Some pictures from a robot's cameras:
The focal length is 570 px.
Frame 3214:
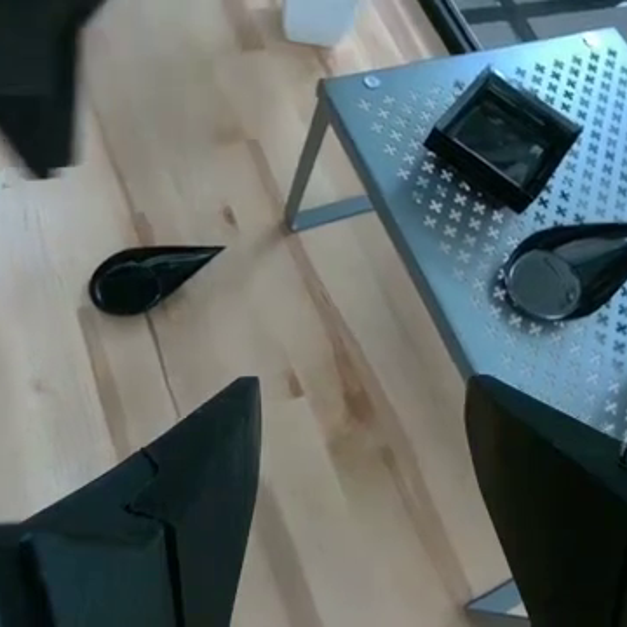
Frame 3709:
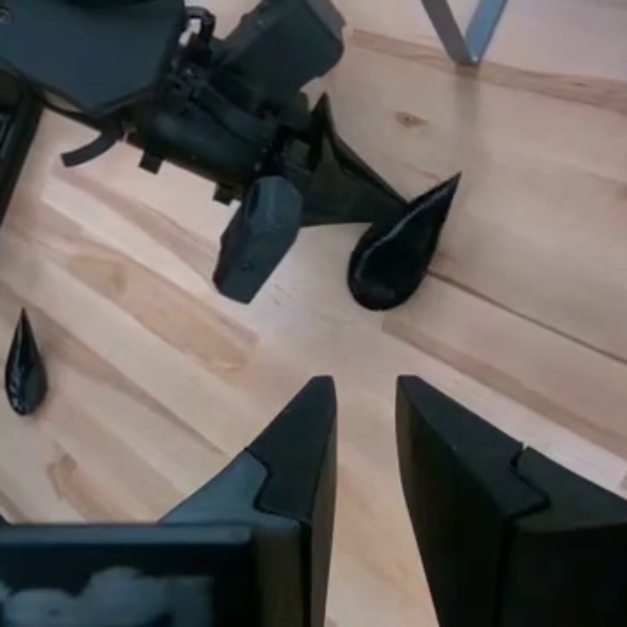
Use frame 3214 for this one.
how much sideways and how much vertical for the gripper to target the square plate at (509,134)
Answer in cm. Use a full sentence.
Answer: Aiming the tool tip at the square plate at (509,134) without moving forward requires 8.9 centimeters right and 3.6 centimeters up.
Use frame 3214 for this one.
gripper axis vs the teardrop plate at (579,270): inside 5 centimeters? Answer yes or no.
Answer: no
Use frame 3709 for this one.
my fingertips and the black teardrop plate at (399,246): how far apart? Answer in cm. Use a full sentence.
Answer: Distance from the claw tips to the black teardrop plate at (399,246) is estimated at 24.2 centimeters.
